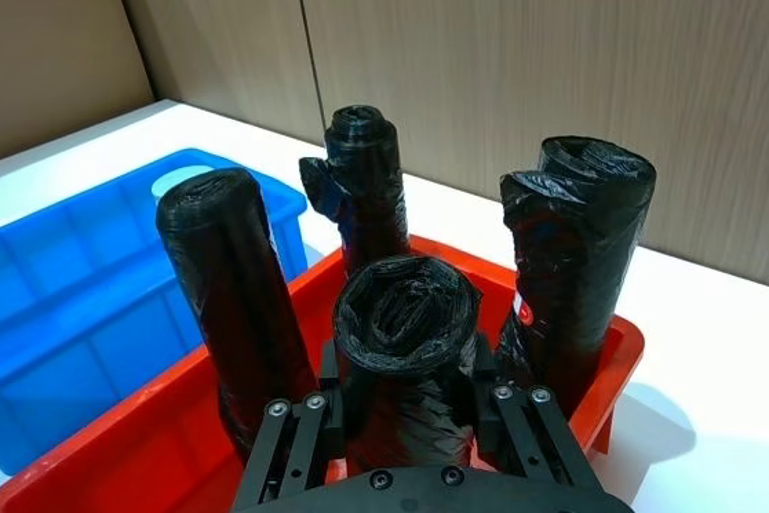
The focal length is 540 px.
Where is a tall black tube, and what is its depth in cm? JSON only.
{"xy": [212, 229], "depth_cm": 20.9}
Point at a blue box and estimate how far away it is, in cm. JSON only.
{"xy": [66, 295], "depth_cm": 43.6}
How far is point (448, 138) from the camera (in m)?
0.51
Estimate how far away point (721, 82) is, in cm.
33.5
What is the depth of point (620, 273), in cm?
21.4
